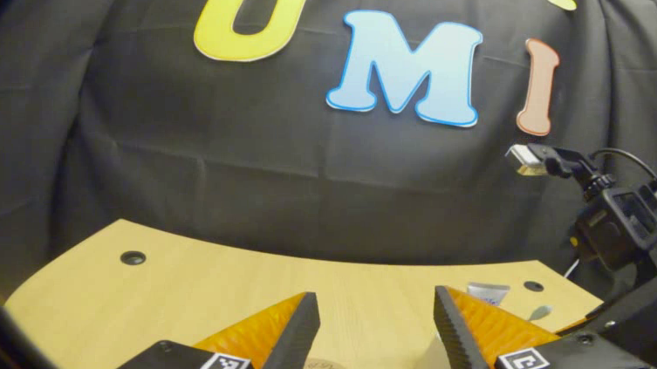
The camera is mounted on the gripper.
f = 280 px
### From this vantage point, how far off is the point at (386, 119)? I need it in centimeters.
roughly 70.3 centimeters

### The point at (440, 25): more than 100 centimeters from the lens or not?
no

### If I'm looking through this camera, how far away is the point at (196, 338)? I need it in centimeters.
roughly 34.9 centimeters

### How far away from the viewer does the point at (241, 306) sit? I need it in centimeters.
roughly 45.7 centimeters

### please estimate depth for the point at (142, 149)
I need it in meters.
roughly 0.720 meters

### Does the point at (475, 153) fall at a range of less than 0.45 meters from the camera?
no

